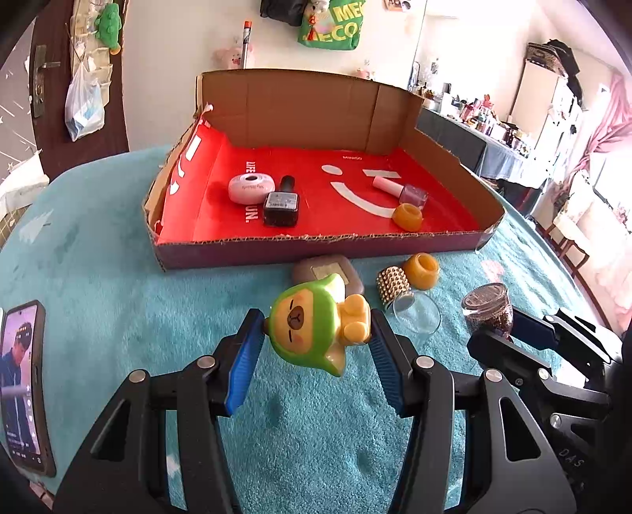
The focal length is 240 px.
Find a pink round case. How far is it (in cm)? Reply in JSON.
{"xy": [252, 188], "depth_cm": 24.2}
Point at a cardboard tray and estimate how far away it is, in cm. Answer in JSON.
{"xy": [316, 247], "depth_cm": 19.0}
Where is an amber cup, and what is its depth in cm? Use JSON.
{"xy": [408, 216], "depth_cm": 26.1}
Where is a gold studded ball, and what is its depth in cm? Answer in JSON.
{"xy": [391, 283], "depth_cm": 18.6}
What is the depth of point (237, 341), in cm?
9.0
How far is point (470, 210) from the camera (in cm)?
27.6
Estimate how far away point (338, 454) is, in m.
0.11
